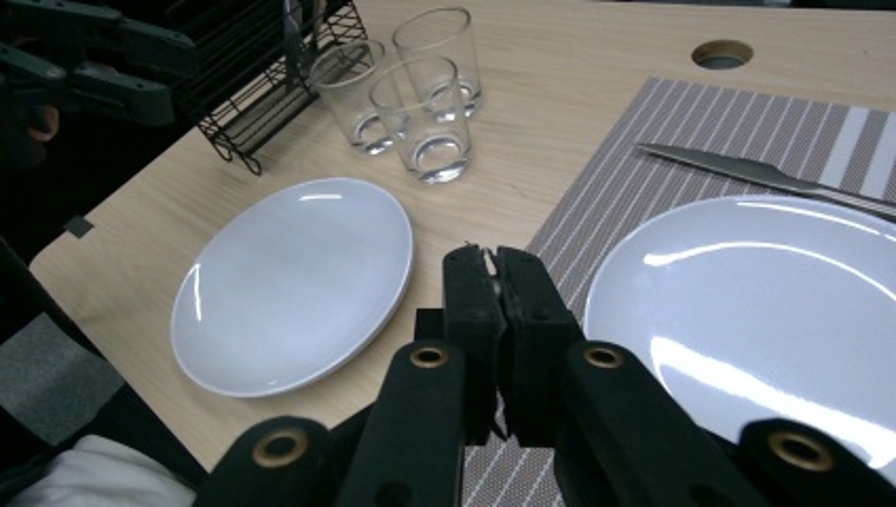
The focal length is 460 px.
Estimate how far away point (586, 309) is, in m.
0.279
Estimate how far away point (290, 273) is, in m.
0.383
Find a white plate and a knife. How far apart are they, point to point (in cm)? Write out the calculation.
White plate: at (290, 292), depth ≈ 37.0 cm
Knife: at (755, 172), depth ≈ 32.6 cm
Offset in the image plane ≈ 35.9 cm
Depth offset = 37.0 - 32.6 = 4.4 cm
Straight-line distance = sqrt(offset in the image plane^2 + depth offset^2) = sqrt(35.9^2 + 4.4^2) = 36.2 cm
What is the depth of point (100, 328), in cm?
41.1
